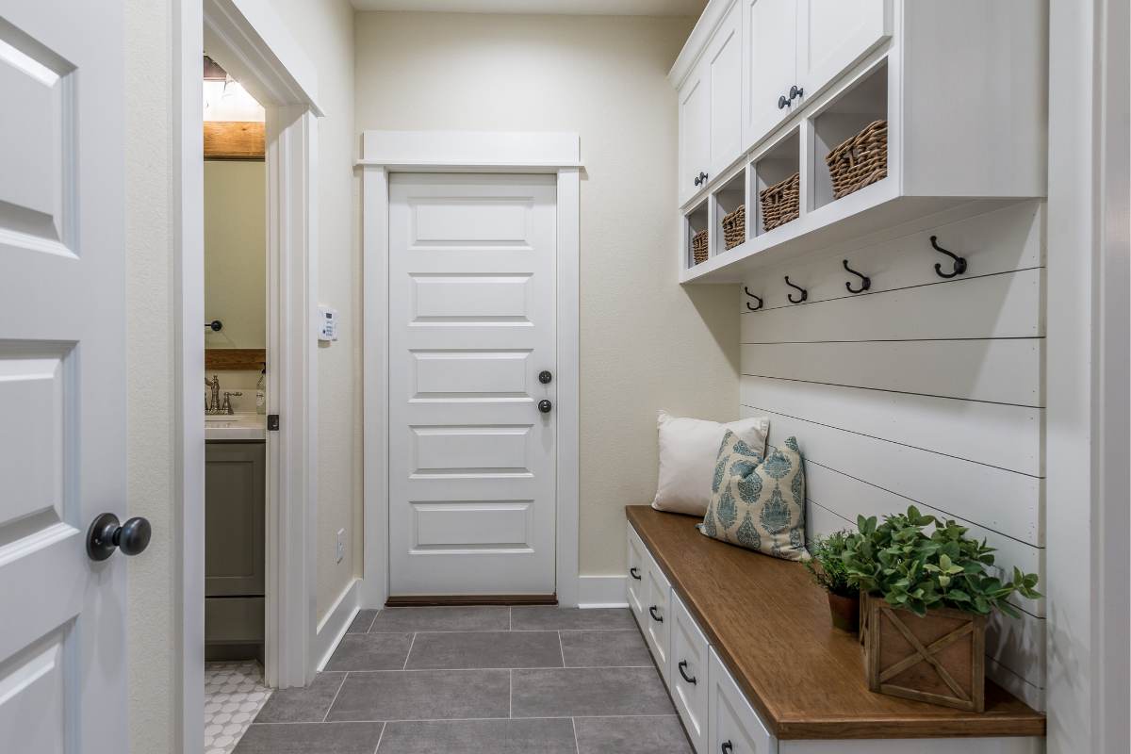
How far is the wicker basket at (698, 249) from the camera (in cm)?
265.4
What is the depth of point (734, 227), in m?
2.21
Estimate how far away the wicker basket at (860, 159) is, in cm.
136.7
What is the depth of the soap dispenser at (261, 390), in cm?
274.0
